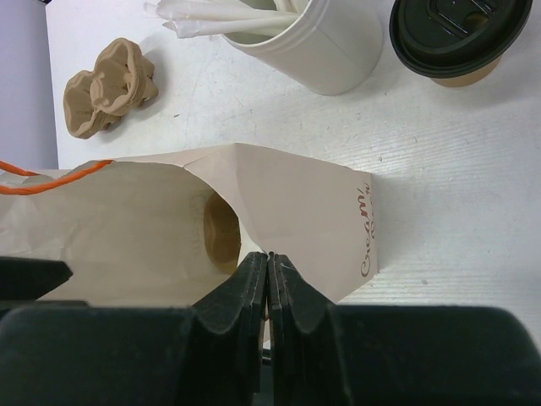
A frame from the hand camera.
**Question:** How far does the camera sit from the surface at (382,290)? Tell me briefly.
**Answer:** Close to 0.353 metres.

**Question:** Which one is less deep in the scene, the surface at (386,163) or the surface at (35,30)? Tell me briefly.
**Answer:** The surface at (386,163), I think.

**Question:** Tell me how far into the scene the surface at (72,218) sits, measured from the camera. Tell me briefly.
**Answer:** Roughly 0.291 metres.

**Question:** Taking 0.2 metres as the threshold, is the surface at (446,229) beyond it from the camera? True or false?
**Answer:** true

**Question:** what's the real distance the surface at (382,290) to the surface at (35,30)
Tell me briefly.
**Answer:** About 0.919 metres.

**Question:** Find the distance between the surface at (484,91) and the camera. Tell me briefly.
**Answer:** Its depth is about 0.299 metres.

**Question:** Depth reading at the surface at (537,307)? Tell me briefly.
**Answer:** It's about 0.281 metres away.

